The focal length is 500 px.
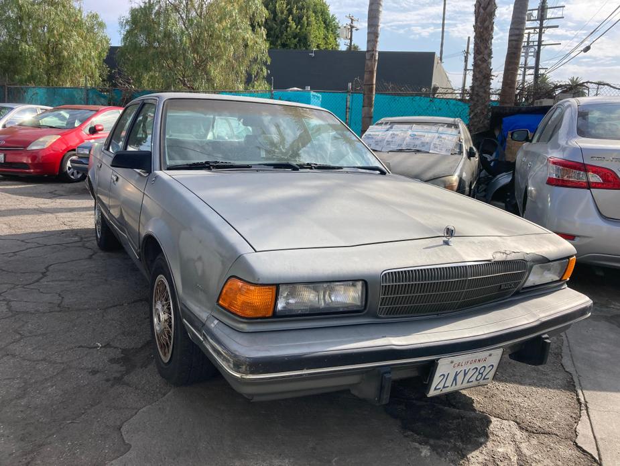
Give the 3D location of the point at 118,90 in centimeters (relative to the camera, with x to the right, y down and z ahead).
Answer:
(-687, -508, 1808)

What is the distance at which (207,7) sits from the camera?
18031mm

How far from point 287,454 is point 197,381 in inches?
24.1

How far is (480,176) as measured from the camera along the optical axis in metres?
9.37

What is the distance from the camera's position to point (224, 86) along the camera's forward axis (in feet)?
60.7

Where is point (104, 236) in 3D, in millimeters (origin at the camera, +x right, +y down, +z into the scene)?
(-2037, 30, 5012)

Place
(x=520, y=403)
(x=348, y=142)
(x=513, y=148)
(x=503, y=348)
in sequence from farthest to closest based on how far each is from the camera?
(x=513, y=148) > (x=348, y=142) > (x=520, y=403) > (x=503, y=348)

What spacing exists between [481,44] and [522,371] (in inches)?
398

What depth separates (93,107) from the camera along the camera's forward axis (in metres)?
10.5

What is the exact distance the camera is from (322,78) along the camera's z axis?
29375 mm

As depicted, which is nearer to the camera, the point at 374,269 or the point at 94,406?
the point at 374,269

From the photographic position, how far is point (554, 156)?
4.29 m

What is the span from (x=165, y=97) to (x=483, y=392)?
2749 mm

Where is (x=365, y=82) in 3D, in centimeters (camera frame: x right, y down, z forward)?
(118, -318, 1066)

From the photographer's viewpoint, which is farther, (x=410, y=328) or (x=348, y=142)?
(x=348, y=142)

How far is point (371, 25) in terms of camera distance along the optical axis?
33.8 feet

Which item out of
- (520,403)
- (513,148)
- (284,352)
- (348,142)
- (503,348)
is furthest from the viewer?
(513,148)

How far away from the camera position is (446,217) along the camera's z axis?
104 inches

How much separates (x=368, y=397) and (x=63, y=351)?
205 cm

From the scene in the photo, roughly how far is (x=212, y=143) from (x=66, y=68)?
2112 cm

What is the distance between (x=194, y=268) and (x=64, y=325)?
1749 mm

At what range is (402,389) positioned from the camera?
111 inches
